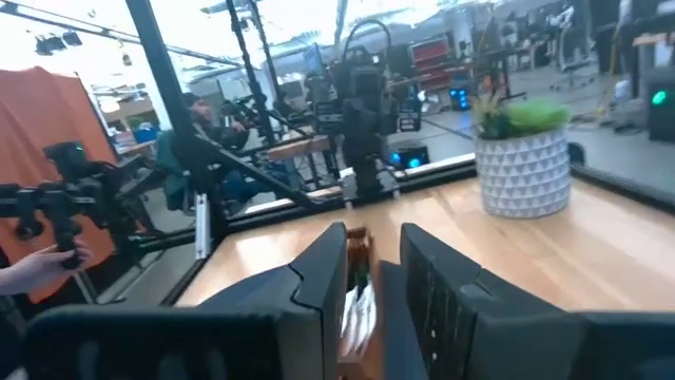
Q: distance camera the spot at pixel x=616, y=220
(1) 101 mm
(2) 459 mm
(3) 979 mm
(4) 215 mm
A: (2) 459 mm
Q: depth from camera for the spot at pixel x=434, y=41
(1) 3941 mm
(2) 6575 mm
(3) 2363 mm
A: (1) 3941 mm
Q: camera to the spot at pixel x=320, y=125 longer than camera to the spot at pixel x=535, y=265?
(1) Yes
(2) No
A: (1) Yes
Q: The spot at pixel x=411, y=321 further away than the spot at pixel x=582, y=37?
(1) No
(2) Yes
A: (1) No
